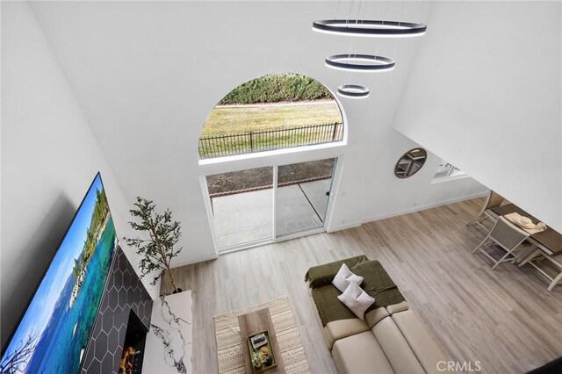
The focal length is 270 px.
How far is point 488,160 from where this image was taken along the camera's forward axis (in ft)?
10.8

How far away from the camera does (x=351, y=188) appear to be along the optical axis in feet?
17.3

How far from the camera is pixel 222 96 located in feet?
11.4

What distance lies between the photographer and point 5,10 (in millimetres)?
2008

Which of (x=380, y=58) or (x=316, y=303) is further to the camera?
(x=316, y=303)

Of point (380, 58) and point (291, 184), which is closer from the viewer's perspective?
point (380, 58)

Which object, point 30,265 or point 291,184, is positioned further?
point 291,184

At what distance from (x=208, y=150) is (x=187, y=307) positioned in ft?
8.07

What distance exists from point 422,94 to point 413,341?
344cm

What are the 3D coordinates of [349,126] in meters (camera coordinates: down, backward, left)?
(-0.99, -4.37, -1.12)

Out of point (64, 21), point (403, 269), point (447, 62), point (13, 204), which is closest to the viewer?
point (13, 204)

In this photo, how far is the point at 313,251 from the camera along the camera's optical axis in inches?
212

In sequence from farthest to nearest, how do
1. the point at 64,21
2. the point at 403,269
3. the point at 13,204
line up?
the point at 403,269 → the point at 64,21 → the point at 13,204

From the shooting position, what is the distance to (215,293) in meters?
4.61

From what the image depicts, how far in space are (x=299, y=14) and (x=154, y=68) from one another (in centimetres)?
182

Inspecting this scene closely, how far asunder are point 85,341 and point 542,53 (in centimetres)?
495

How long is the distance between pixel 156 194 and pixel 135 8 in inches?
95.2

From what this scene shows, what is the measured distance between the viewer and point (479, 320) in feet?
14.1

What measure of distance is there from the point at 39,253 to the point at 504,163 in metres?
4.64

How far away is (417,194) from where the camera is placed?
615 centimetres

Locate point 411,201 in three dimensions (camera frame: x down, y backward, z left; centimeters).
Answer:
(34, -622, -306)

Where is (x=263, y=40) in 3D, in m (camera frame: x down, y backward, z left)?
(-1.78, -3.23, 0.21)

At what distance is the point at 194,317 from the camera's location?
4270mm
